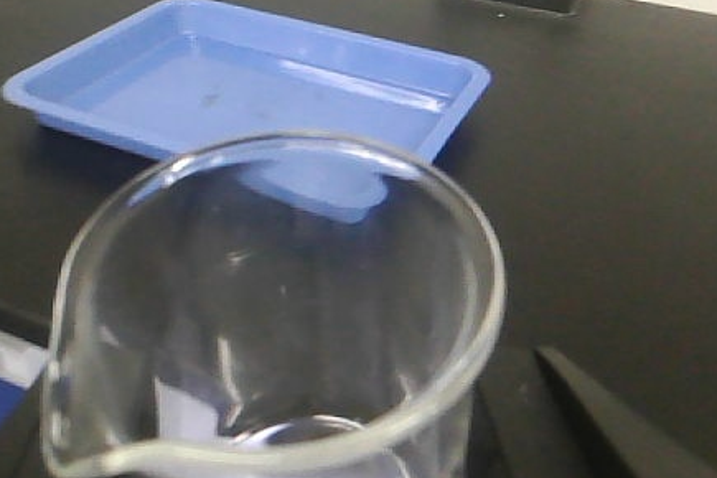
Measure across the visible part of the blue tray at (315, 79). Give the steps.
Real size ~ 38.3 cm
Endpoints: (12, 78), (488, 80)
Size in pixels = sqrt((488 - 12)**2 + (80 - 78)**2) = 476 px
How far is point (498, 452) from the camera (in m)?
0.092
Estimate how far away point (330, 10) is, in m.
0.874
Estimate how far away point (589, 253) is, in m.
0.530
